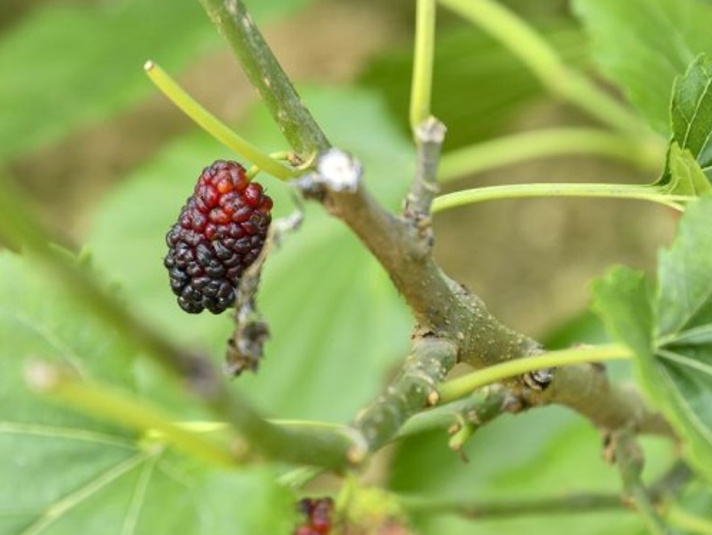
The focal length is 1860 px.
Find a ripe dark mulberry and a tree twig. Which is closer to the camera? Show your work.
Ripe dark mulberry: pixel (216, 238), depth ≈ 24.6 cm
Tree twig: pixel (546, 504), depth ≈ 30.2 cm
Comparison: 24.6 < 30.2
Answer: ripe dark mulberry
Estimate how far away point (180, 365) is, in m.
0.204
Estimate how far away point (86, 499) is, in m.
0.253
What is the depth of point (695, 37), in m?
0.313
